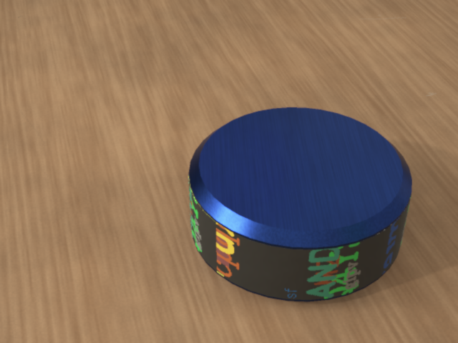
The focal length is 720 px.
So how far away from us is the surface at [186, 211] in this picture?
1. 15.4 centimetres
2. 30.4 centimetres
-> 2
Say the depth of the surface at [123, 164].
1. 3.5 centimetres
2. 15.5 centimetres
3. 7.3 centimetres
4. 32.9 centimetres
-> 4
What depth would a depth sensor at the camera report for the can at [298, 203]?
1. 25.4 centimetres
2. 15.3 centimetres
-> 1
distance the can at [298, 203] and the surface at [282, 284]
1. 0.3 centimetres
2. 1.4 centimetres
3. 0.7 centimetres
4. 2.9 centimetres
-> 4
Between the surface at [282, 152] and the surface at [432, 127], what's the distance?
1. 11.0 centimetres
2. 7.2 centimetres
-> 1
Say the depth of the surface at [226, 118].
1. 77.7 centimetres
2. 35.9 centimetres
3. 52.8 centimetres
4. 114.3 centimetres
-> 2
What depth would a depth sensor at the camera report for the surface at [379, 201]?
1. 44.5 centimetres
2. 25.4 centimetres
-> 2
